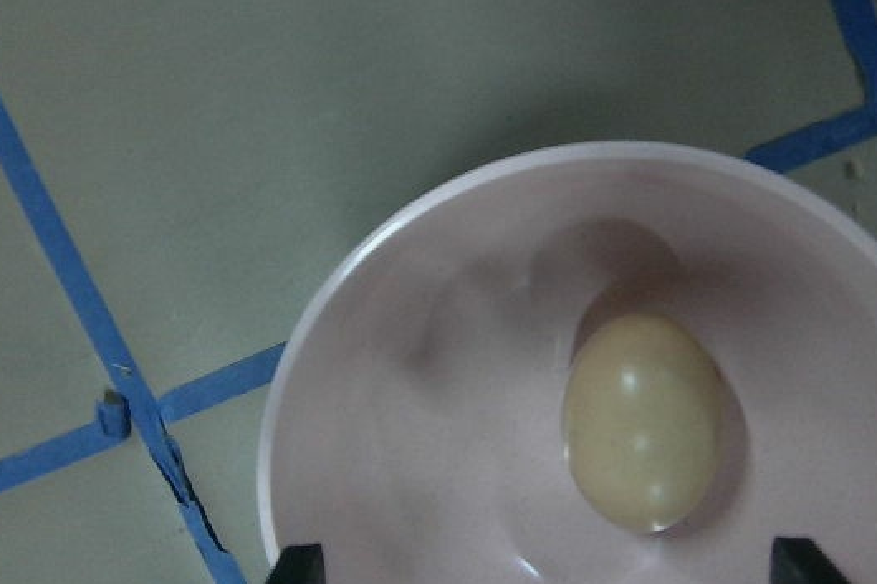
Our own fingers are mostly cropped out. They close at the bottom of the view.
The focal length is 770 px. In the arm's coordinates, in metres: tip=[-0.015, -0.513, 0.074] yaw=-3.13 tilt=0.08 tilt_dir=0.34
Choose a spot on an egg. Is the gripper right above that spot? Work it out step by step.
Egg: at (646, 387)
Where the gripper would land: (543, 453)
Gap right in the picture ≈ 0.025 m
Gap up in the picture ≈ 0.029 m
Picture right, in the arm's axes = (cos(yaw), sin(yaw)) = (cos(-3.13), sin(-3.13)) = (-1.000, -0.012)
Picture up, in the arm's axes = (-sin(yaw), cos(yaw)) = (0.012, -1.000)
Move = gap right × picture right + gap up × picture up = 0.025 × (-1.000, -0.012) + 0.029 × (0.012, -1.000) = (-0.025, -0.029) m
New position = tip + move = (-0.015, -0.513) + (-0.025, -0.029) = (-0.040, -0.542) m
Length of the move = √((-0.025)² + (-0.029)²) = 0.038 m
Lined up (within 0.02 m)? 0.038 ≥ 0.02, so no
